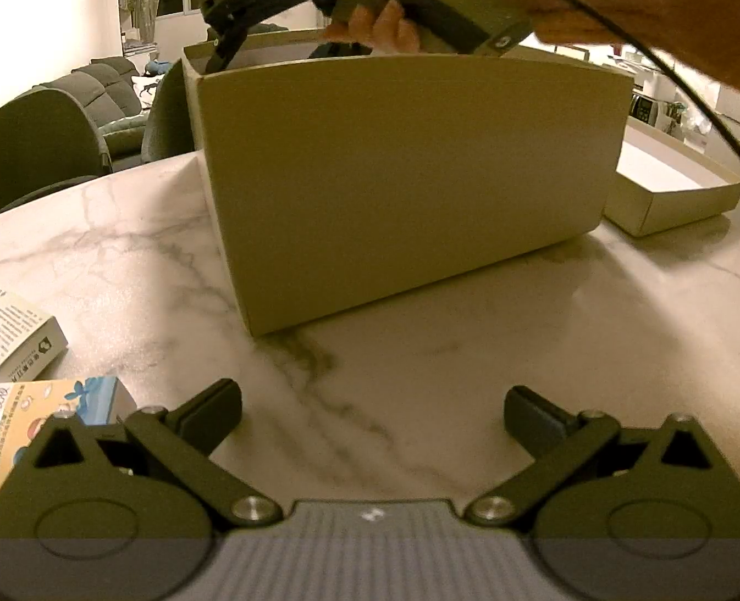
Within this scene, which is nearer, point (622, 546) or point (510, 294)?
point (622, 546)

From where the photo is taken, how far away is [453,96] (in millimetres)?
142

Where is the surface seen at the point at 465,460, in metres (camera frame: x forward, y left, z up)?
(0.135, -0.034, -0.057)

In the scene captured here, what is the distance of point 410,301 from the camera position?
199 millimetres

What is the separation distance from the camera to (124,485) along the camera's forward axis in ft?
0.189

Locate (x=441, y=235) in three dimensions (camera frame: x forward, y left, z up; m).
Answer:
(0.184, -0.032, 0.029)

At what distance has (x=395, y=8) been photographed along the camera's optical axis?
0.194m

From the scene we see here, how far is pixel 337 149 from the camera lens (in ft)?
0.450

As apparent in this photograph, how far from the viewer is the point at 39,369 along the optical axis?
15.1cm

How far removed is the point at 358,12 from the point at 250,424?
0.239 m

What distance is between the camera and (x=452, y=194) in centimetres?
17.1

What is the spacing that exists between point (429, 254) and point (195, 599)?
169 mm

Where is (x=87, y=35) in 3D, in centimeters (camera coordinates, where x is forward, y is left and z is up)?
(175.8, 185.1, 172.1)

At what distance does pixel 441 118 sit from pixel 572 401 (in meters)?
0.125

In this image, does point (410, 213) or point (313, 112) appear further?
point (410, 213)

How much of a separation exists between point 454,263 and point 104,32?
10.946 feet

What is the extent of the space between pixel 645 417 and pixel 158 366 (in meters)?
0.215

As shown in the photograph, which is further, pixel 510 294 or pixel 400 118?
pixel 510 294

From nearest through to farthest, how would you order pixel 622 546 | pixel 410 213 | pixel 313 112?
pixel 622 546 → pixel 313 112 → pixel 410 213

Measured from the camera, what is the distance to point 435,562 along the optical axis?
0.153 feet

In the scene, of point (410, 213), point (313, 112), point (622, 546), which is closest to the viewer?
point (622, 546)

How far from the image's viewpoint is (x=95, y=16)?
72.05 inches

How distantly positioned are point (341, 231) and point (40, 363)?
6.38 inches
